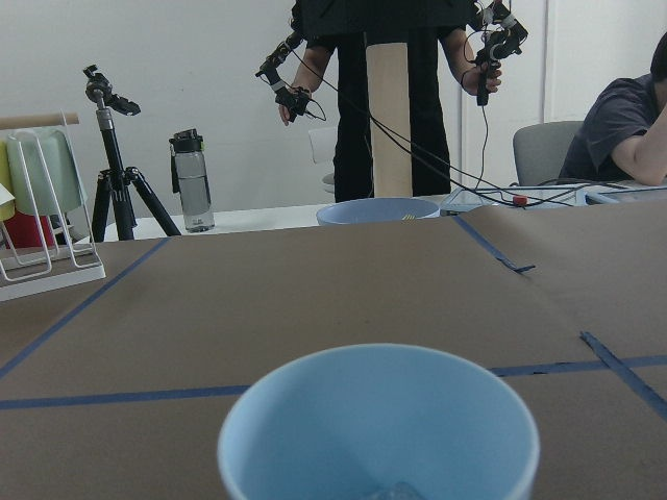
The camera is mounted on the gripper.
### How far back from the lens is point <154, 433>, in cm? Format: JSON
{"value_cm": 26.3}

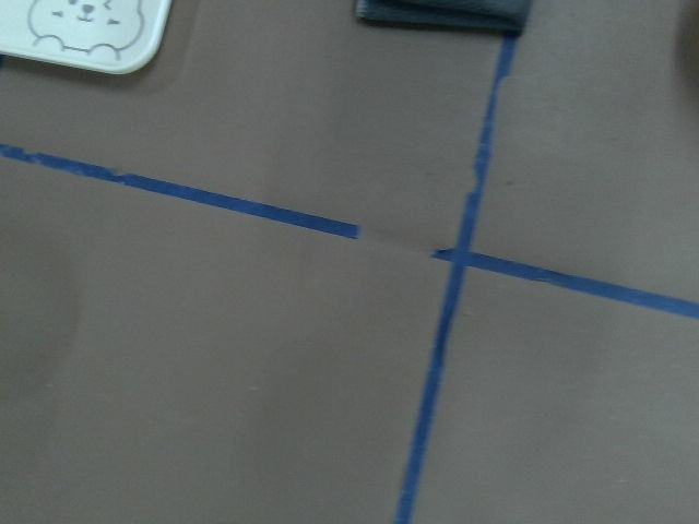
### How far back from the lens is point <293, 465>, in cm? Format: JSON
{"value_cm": 34.5}

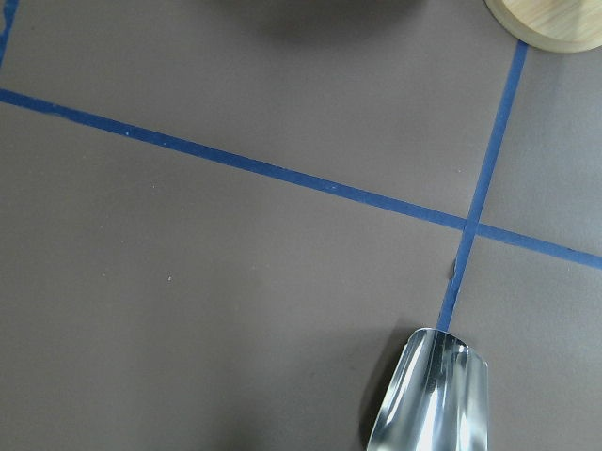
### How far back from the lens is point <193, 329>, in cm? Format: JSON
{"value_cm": 35.1}

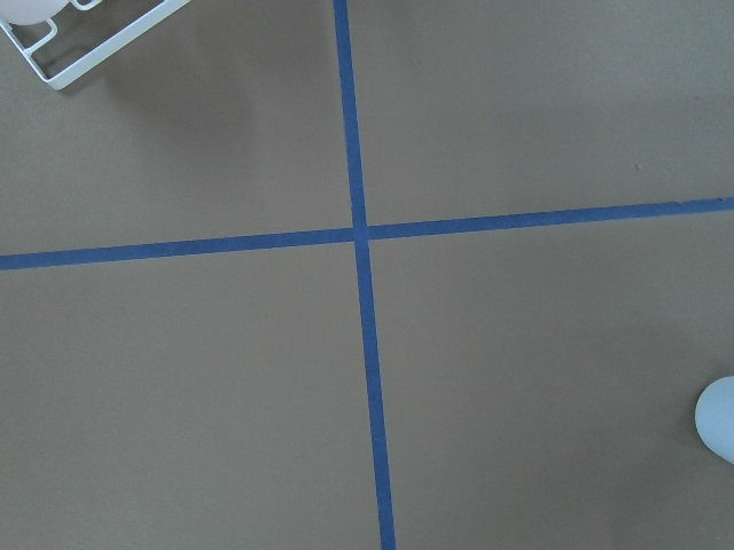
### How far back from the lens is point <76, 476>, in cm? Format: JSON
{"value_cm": 36.1}

